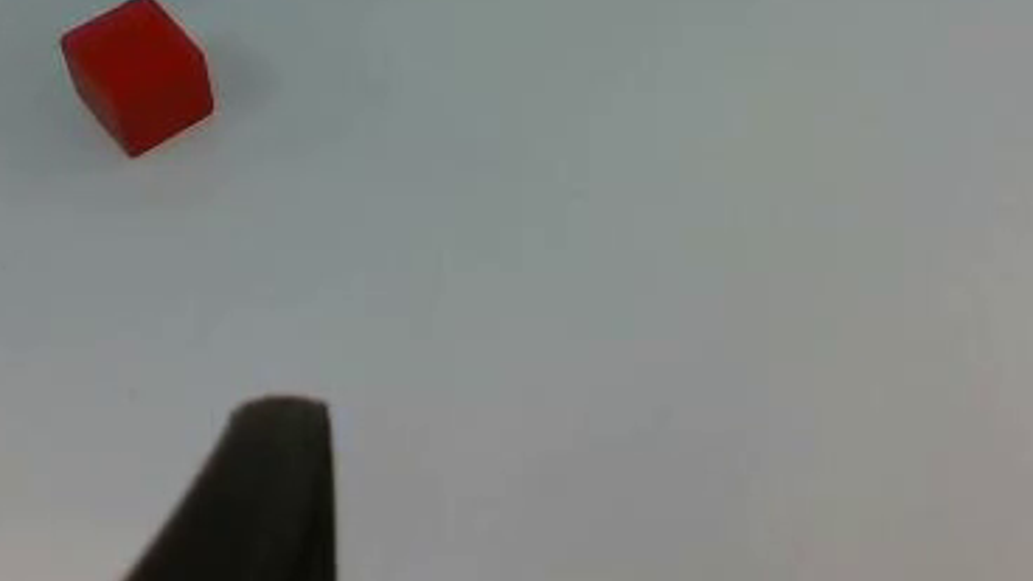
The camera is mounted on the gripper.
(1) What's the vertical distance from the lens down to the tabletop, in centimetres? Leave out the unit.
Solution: 38.1
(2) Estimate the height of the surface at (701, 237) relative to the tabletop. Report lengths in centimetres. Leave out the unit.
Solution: 0.0
